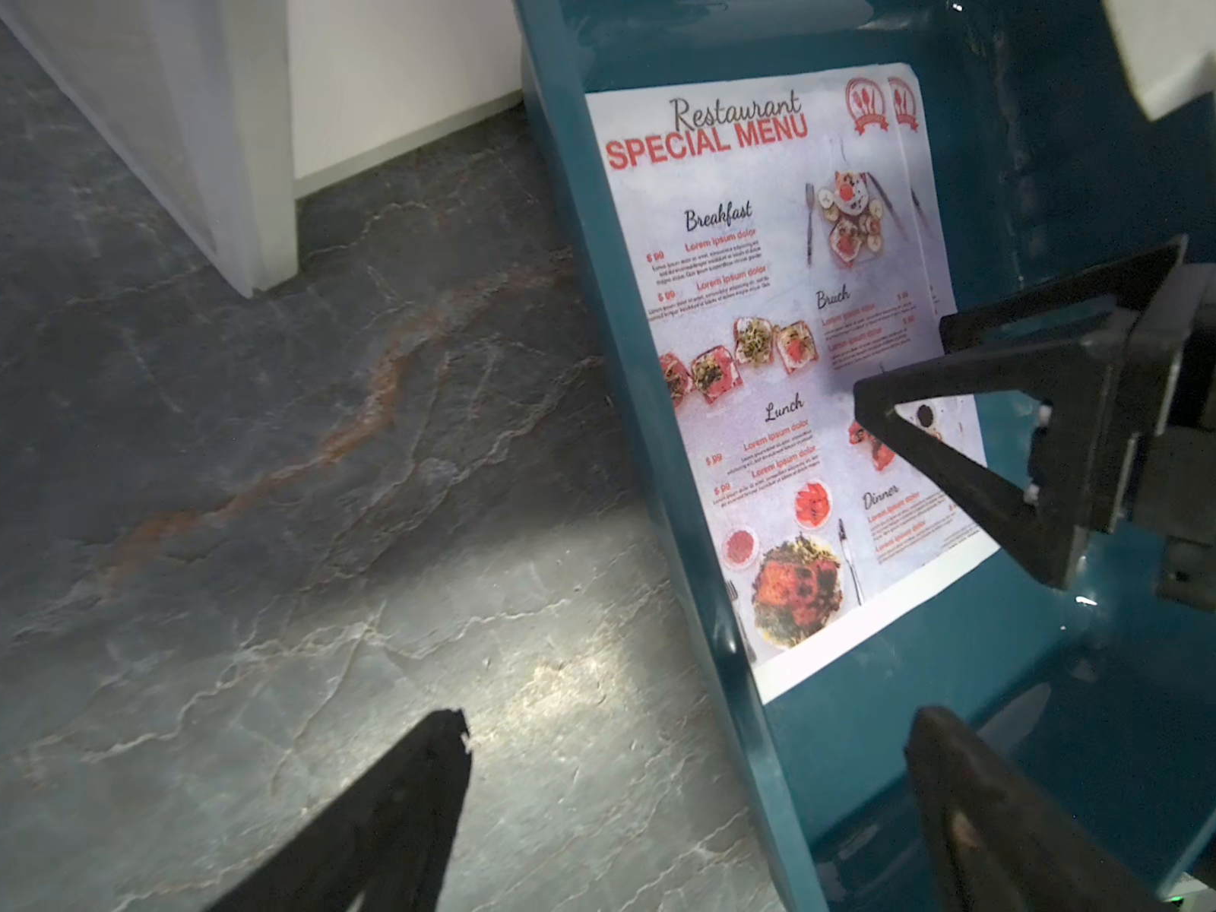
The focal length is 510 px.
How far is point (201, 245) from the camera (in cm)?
13.1
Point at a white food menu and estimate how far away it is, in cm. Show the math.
Position in the image: (769, 178)
Endpoints: (748, 79), (896, 618)
Size in pixels = sqrt((896 - 748)^2 + (618 - 79)^2) = 559 px
True size ≈ 20.7 cm
Depth = focal length * true size / size in pixels = 510 * 20.7 / 559 = 18.9 cm
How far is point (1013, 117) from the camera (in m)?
0.225
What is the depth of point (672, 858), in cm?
19.0
